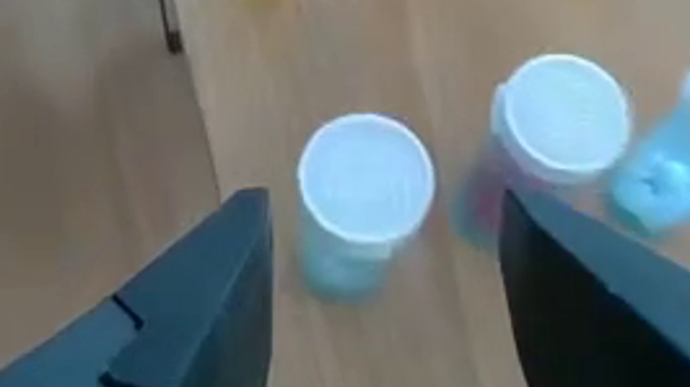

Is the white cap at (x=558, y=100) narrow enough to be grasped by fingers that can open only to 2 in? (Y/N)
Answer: Y
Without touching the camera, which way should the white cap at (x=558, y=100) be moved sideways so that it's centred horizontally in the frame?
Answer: Left
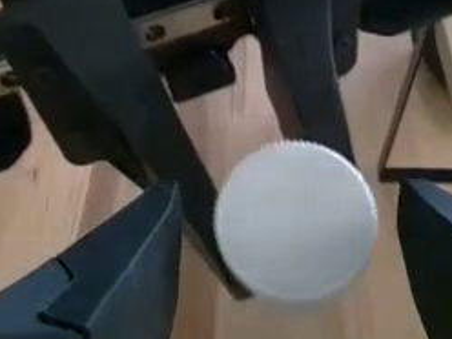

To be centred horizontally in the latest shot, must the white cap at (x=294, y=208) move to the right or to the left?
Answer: Left
